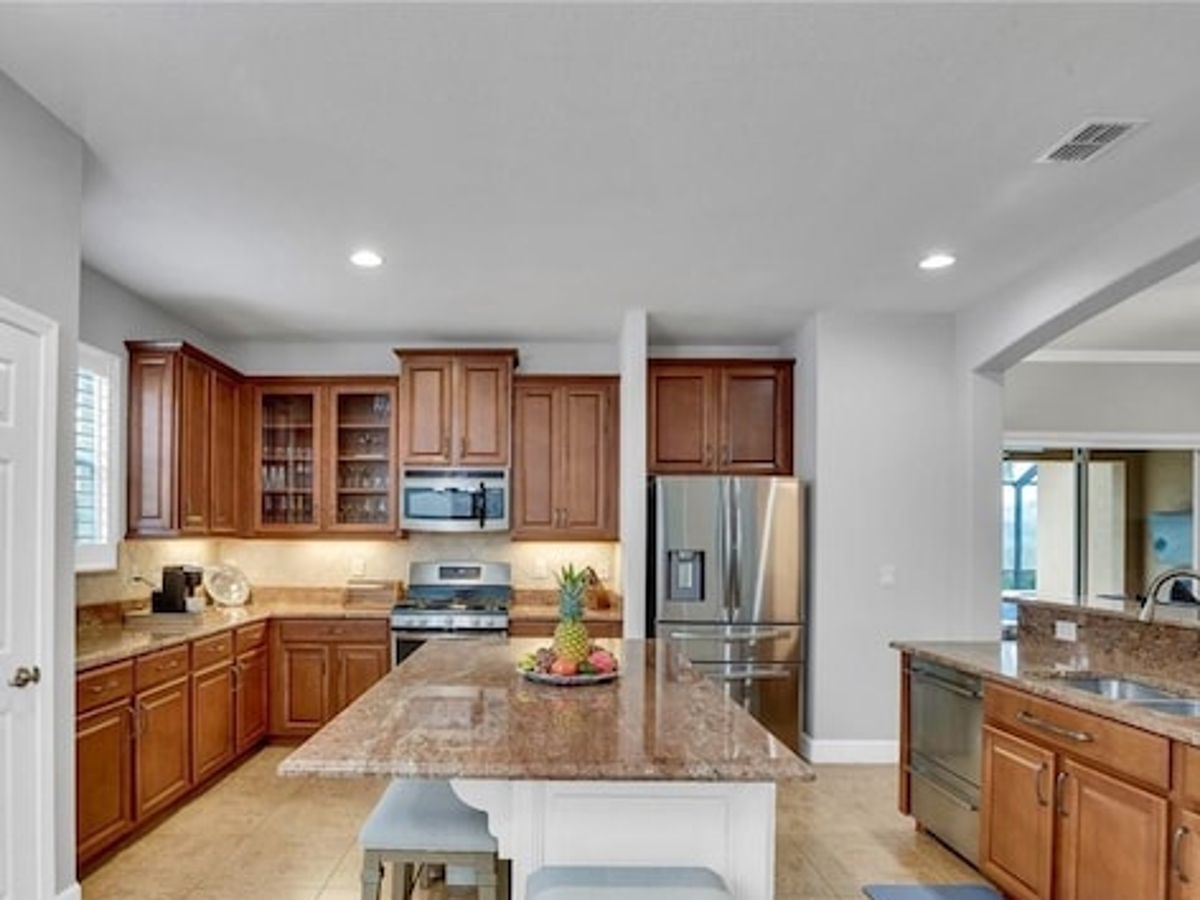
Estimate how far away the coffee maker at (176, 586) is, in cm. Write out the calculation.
Edges: (152, 591), (198, 591)
True span ~ 26.3 cm
Span in the image = 198 - 152 = 46 px
Focal length ~ 780 px
Distance from the camera = focal length * true span / span in the image = 780 * 26.3 / 46 = 446.0 cm
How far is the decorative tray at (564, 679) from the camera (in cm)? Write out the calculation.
Edges: (521, 675), (618, 677)
True span ~ 30.7 cm
Span in the image = sqrt((618 - 521)**2 + (677 - 675)**2) = 97 px
Distance from the camera = focal length * true span / span in the image = 780 * 30.7 / 97 = 246.9 cm
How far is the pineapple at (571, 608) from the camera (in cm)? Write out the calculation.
Edges: (576, 566), (570, 662)
True span ~ 31.3 cm
Span in the image = sqrt((576 - 570)**2 + (662 - 566)**2) = 96 px
Distance from the camera = focal length * true span / span in the image = 780 * 31.3 / 96 = 254.3 cm
